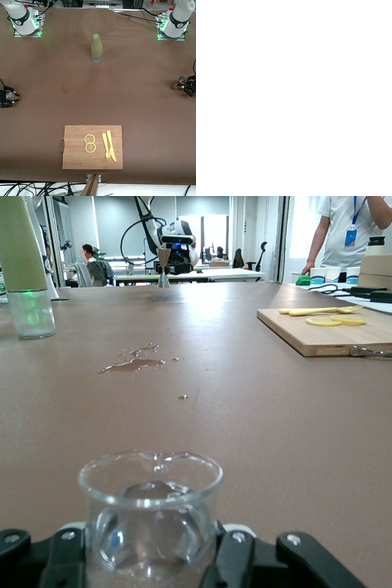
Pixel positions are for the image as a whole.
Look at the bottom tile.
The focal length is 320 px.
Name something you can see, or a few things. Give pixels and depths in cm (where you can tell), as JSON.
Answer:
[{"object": "small clear glass beaker", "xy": [150, 519]}, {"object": "white shirt", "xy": [336, 237], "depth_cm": 198.0}]

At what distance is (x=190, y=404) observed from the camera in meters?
0.298

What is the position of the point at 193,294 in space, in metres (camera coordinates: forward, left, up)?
(1.212, 0.009, 0.374)

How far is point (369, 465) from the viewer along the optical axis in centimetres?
20.9

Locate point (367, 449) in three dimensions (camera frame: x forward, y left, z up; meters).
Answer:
(0.226, -0.120, -0.041)

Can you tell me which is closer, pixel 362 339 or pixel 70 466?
pixel 70 466

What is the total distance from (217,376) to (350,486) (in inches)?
8.02

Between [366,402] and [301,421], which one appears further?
[366,402]

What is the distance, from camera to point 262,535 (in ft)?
0.511

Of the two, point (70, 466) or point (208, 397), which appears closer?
point (70, 466)

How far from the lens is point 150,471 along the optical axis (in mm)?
199

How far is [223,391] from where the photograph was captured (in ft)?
1.068

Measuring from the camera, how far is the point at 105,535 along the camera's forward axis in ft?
0.386

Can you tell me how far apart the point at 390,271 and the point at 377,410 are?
3.315 feet

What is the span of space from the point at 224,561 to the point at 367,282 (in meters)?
1.374

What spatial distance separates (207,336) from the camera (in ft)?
1.819

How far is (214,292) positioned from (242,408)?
109.1 cm

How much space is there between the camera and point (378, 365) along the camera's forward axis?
1.306 ft
